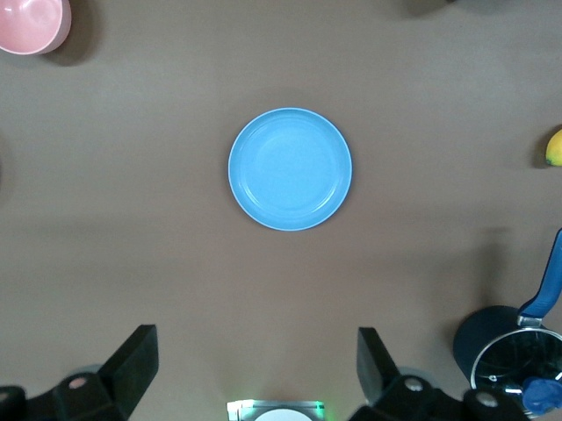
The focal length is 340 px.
required lateral move for the blue plate located at (290,169)	Right
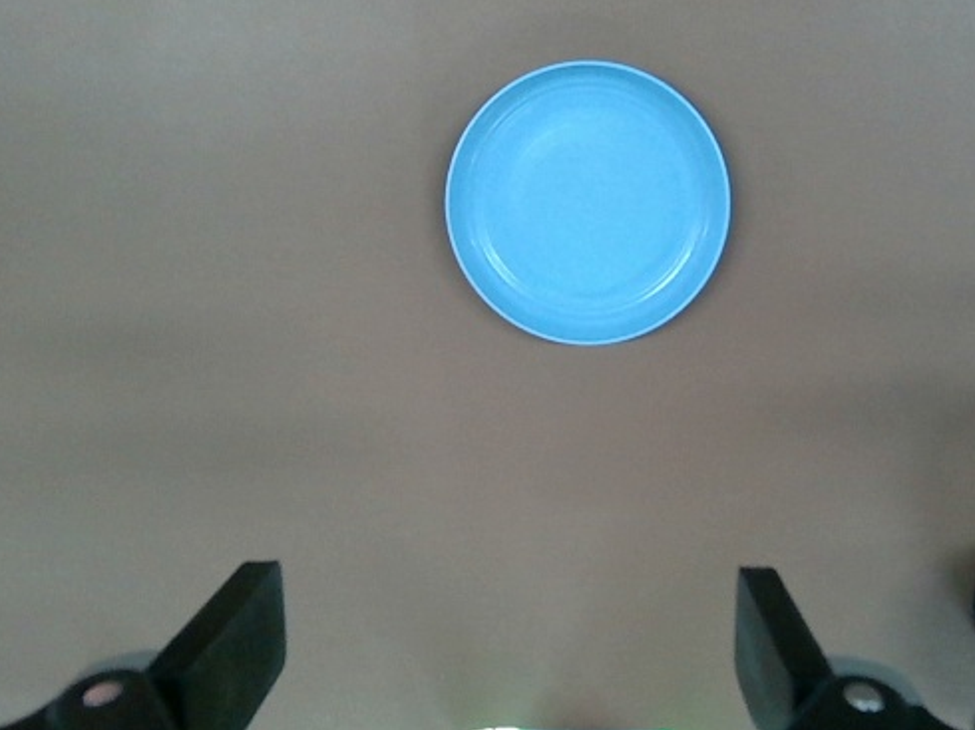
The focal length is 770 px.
required lateral move for the blue plate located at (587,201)	Right
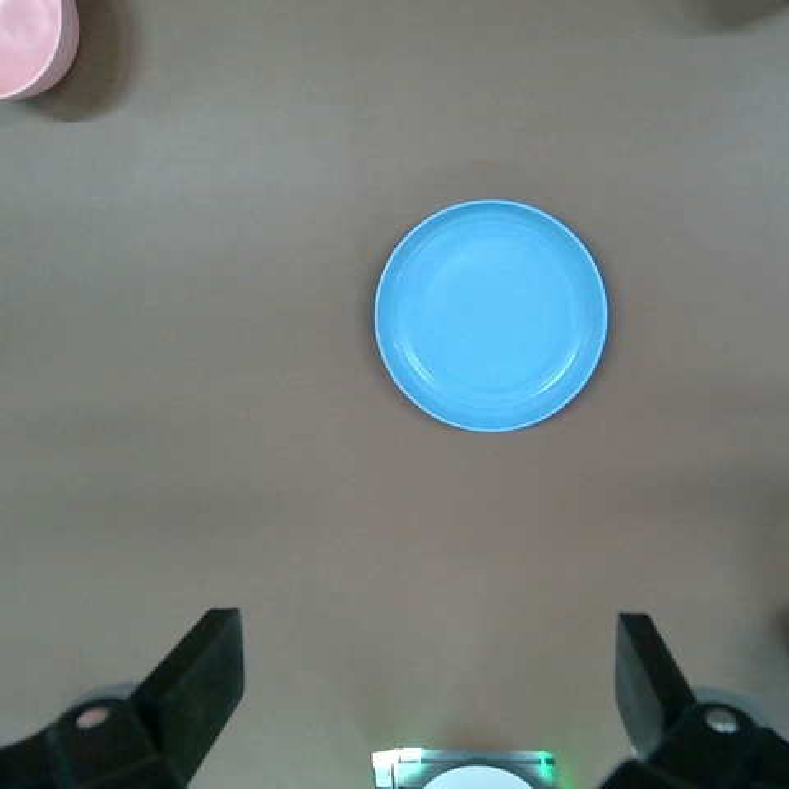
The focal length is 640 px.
required lateral move for the blue plate located at (490,316)	Right
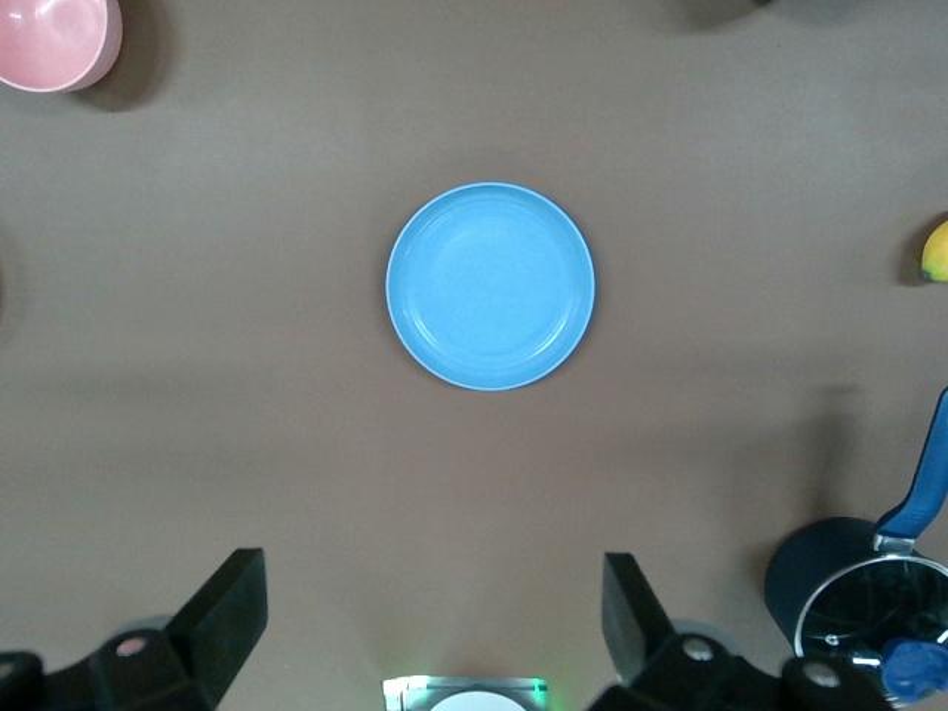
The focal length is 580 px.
required lateral move for the light blue plate located at (492,285)	Right
